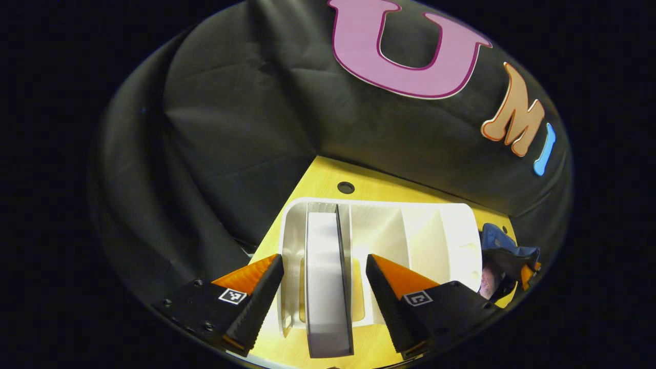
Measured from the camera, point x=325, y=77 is 0.287 m away.
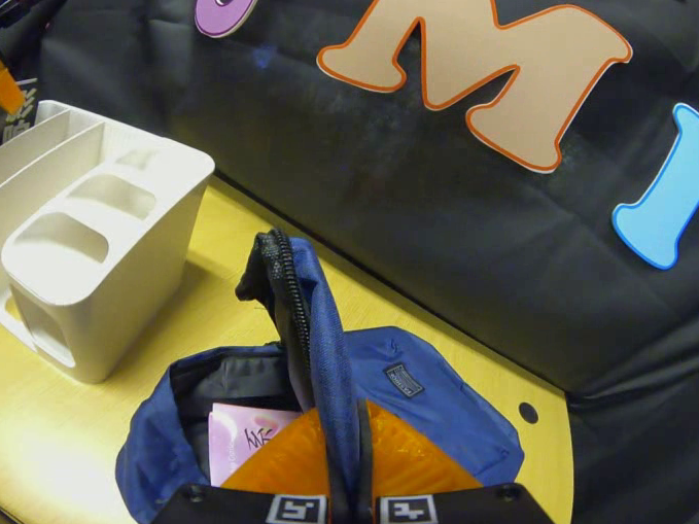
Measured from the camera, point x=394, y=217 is 0.492 m away.
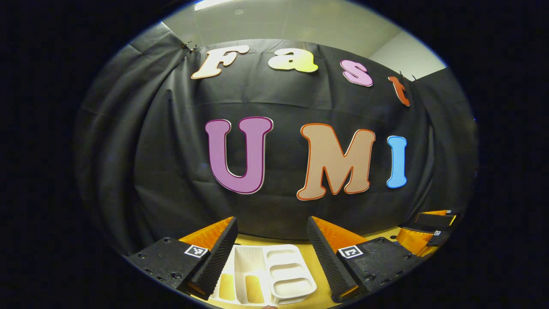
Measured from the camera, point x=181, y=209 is 0.488 m away.
